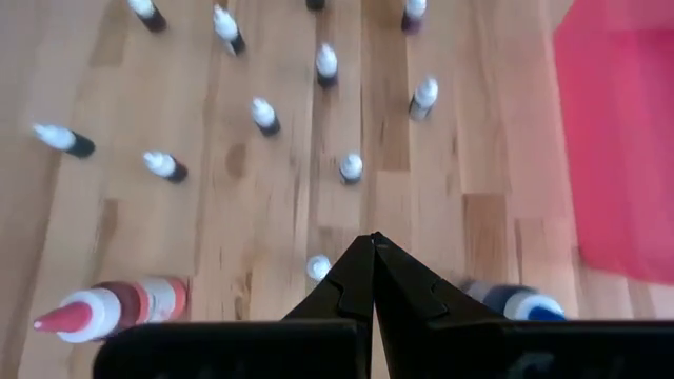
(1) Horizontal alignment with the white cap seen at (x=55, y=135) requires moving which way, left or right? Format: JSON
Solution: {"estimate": "left"}
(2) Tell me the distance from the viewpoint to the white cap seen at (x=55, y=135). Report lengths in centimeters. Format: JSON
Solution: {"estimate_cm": 26.7}
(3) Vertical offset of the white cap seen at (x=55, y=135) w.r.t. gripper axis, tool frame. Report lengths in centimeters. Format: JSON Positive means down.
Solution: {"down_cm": -0.3}
